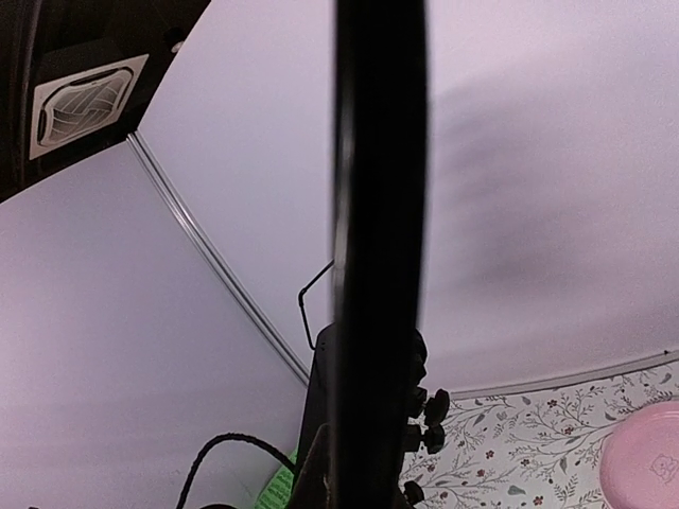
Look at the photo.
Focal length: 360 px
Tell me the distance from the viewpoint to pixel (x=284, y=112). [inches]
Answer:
23.2
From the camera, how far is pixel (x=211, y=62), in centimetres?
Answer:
59.5
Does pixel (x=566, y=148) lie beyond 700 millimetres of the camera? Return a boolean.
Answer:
False
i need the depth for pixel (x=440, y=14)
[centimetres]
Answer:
39.5
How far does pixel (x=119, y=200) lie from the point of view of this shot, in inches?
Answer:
30.3
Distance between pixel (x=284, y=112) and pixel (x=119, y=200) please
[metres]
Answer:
0.496
